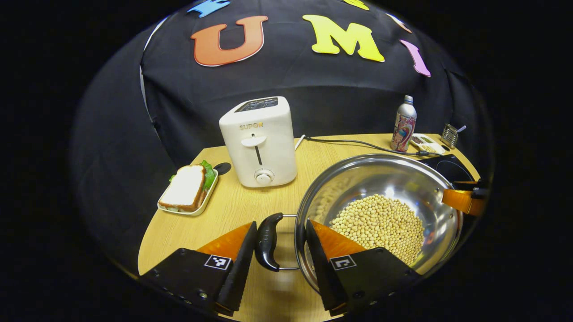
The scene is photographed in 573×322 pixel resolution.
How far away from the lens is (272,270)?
8.8 cm

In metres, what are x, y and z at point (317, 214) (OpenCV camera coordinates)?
(0.041, 0.076, 0.174)

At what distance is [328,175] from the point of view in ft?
0.62

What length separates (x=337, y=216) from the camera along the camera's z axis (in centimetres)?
19.0

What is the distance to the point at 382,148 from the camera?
1.134 ft

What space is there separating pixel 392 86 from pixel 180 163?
1073 mm

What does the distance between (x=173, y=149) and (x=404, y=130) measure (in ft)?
2.81

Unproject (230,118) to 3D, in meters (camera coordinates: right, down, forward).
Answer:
(-0.083, -0.077, 0.194)

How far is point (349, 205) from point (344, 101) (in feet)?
1.53

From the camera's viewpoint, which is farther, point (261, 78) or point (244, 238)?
point (261, 78)

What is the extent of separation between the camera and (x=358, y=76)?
41.9 centimetres

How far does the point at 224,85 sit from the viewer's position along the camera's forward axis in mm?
402

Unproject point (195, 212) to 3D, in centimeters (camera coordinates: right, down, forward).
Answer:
(-16.5, 10.1, 21.0)

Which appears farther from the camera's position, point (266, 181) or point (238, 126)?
point (266, 181)

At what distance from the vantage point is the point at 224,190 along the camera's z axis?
0.28 m

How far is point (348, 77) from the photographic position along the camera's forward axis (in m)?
0.42

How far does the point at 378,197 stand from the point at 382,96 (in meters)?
0.56

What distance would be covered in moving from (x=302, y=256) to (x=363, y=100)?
0.63m

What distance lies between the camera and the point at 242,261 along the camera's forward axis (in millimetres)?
74

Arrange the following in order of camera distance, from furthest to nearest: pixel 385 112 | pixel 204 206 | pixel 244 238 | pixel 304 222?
pixel 385 112, pixel 204 206, pixel 304 222, pixel 244 238

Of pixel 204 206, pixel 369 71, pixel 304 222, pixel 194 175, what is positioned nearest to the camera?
pixel 304 222

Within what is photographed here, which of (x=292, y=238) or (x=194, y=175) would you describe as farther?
(x=194, y=175)

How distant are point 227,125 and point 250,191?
0.490ft
